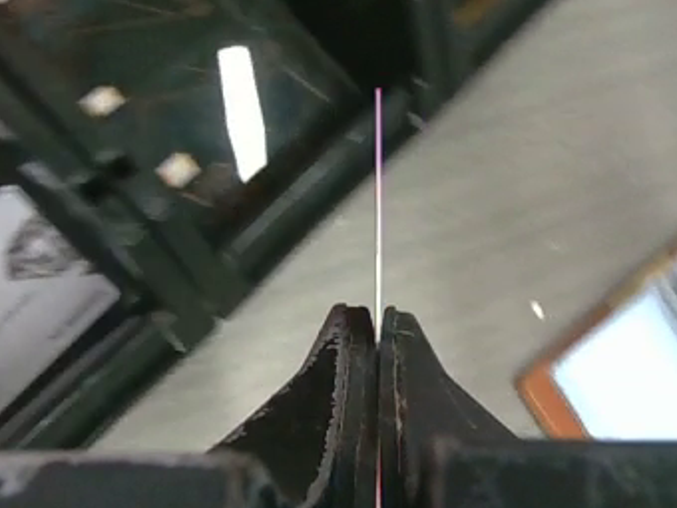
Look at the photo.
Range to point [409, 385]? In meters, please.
0.104 m
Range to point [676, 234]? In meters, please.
0.364 m
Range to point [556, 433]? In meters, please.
0.333 m
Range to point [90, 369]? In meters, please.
0.251 m
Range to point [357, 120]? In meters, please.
0.284 m
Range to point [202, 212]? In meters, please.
0.294 m
